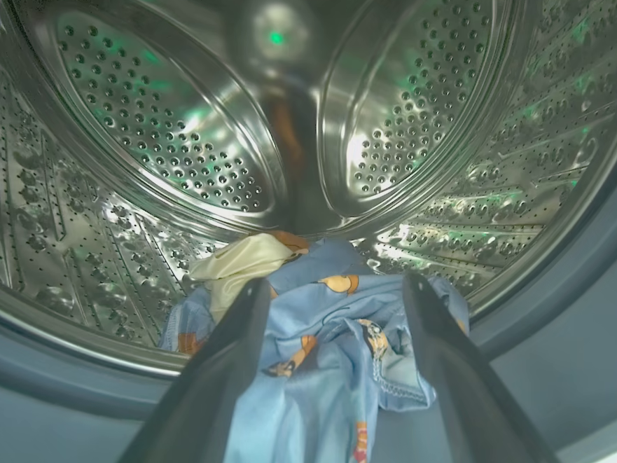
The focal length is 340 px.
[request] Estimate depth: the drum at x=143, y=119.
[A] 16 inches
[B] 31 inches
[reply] A
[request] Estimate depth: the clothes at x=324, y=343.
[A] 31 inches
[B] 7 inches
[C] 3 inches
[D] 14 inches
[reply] B
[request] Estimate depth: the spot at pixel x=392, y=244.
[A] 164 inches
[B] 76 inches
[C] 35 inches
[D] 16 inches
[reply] D
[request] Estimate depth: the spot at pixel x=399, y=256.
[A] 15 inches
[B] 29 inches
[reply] A
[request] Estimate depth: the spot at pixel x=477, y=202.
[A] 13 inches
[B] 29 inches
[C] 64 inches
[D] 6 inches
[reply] A
